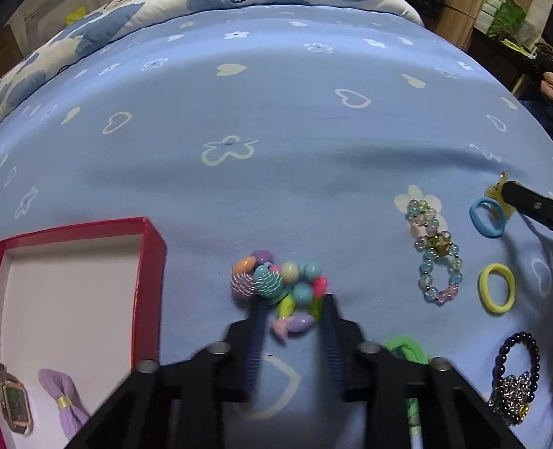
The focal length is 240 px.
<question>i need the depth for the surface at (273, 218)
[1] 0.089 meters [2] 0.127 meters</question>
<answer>2</answer>
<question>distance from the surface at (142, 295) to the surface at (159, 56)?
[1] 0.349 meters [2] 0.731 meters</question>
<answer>1</answer>
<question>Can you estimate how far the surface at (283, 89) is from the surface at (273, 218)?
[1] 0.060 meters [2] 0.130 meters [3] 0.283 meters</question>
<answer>2</answer>
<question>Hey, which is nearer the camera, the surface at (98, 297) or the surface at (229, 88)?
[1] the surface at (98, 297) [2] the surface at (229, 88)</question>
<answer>1</answer>
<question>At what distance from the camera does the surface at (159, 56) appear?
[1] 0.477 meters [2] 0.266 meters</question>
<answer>2</answer>
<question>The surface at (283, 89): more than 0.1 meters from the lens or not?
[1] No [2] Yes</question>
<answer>2</answer>
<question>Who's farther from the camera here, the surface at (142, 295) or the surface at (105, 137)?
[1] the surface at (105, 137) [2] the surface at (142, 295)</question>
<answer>1</answer>
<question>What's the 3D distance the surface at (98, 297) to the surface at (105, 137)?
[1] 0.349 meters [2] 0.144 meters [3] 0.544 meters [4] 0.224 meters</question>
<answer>2</answer>
